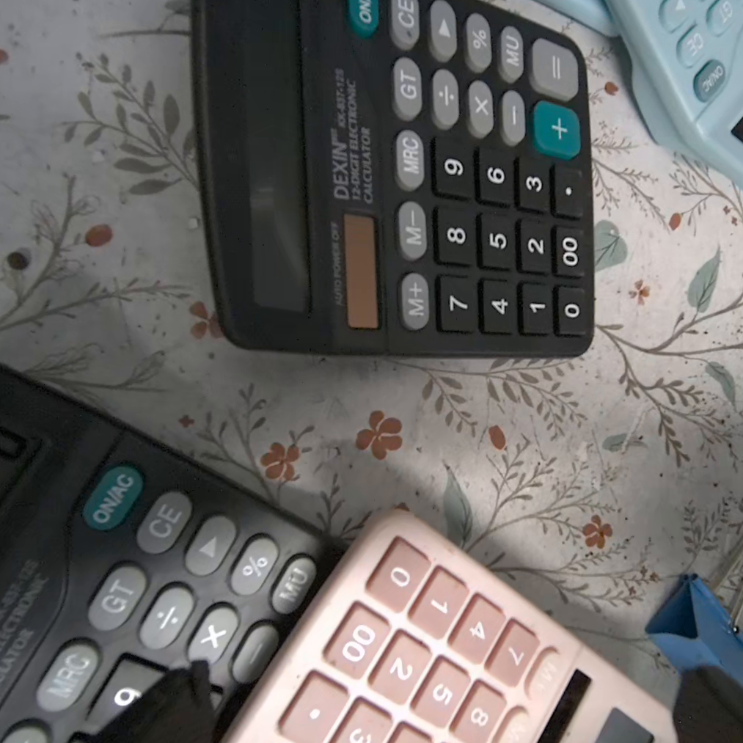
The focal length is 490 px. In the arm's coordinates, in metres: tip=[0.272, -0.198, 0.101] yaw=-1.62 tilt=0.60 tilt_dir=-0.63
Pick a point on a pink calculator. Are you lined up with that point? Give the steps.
Pink calculator: pixel (434, 726)
Spot straight below the gripper: (367, 592)
Offset right in the picture ≈ 0.022 m
Offset up in the picture ≈ -0.043 m
Picture right, in the arm's axes = (cos(yaw), sin(yaw)) = (cos(-1.62), sin(-1.62)) = (-0.049, -0.999)
Picture up, in the arm's axes = (-sin(yaw), cos(yaw)) = (0.999, -0.049)
Move = offset right × picture right + offset up × picture up = 0.022 × (-0.049, -0.999) + (-0.043) × (0.999, -0.049) = (-0.044, -0.020) m
New position = tip + move = (0.272, -0.198) + (-0.044, -0.020) = (0.228, -0.218) m
Distance to move = √((-0.044)² + (-0.020)²) = 0.048 m
Lined up (within 0.02 m)? 0.048 ≥ 0.02, so no
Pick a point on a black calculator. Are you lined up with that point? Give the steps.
Black calculator: pixel (395, 166)
Spot straight below the gripper: (367, 592)
Offset right in the picture ≈ 0.009 m
Offset up in the picture ≈ 0.127 m
Picture right, in the arm's axes = (cos(yaw), sin(yaw)) = (cos(-1.62), sin(-1.62)) = (-0.049, -0.999)
Picture up, in the arm's axes = (-sin(yaw), cos(yaw)) = (0.999, -0.049)
Move = offset right × picture right + offset up × picture up = 0.009 × (-0.049, -0.999) + 0.127 × (0.999, -0.049) = (0.126, -0.015) m
New position = tip + move = (0.272, -0.198) + (0.126, -0.015) = (0.398, -0.213) m
Distance to move = √(0.126² + (-0.015)²) = 0.127 m
Lined up (within 0.02 m)? 0.127 ≥ 0.02, so no
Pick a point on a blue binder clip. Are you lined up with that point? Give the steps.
Blue binder clip: pixel (694, 631)
Spot straight below the gripper: (367, 592)
Offset right in the picture ≈ 0.142 m
Offset up in the picture ≈ -0.033 m
Picture right, in the arm's axes = (cos(yaw), sin(yaw)) = (cos(-1.62), sin(-1.62)) = (-0.049, -0.999)
Picture up, in the arm's axes = (-sin(yaw), cos(yaw)) = (0.999, -0.049)
Move = offset right × picture right + offset up × picture up = 0.142 × (-0.049, -0.999) + (-0.033) × (0.999, -0.049) = (-0.040, -0.140) m
New position = tip + move = (0.272, -0.198) + (-0.040, -0.140) = (0.232, -0.338) m
Distance to move = √((-0.040)² + (-0.140)²) = 0.146 m
Lined up (within 0.02 m)? 0.146 ≥ 0.02, so no
